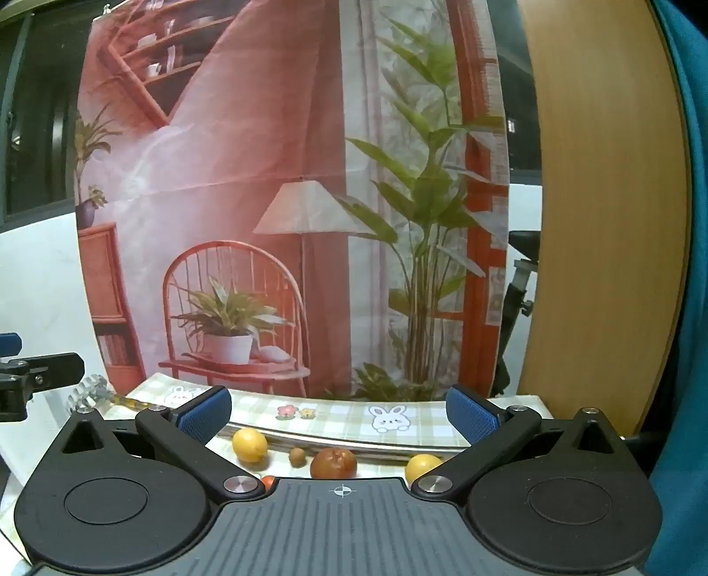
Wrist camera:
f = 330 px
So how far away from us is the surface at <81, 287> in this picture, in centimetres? About 109.3 cm.
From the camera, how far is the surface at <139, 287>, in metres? I'd say 0.821 m.
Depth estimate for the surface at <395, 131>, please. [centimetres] Around 65.5 cm.
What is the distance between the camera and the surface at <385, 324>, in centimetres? 80.0 cm from the camera.
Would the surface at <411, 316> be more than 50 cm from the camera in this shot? Yep.
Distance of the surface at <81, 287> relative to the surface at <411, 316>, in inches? Straight line: 51.6 in.
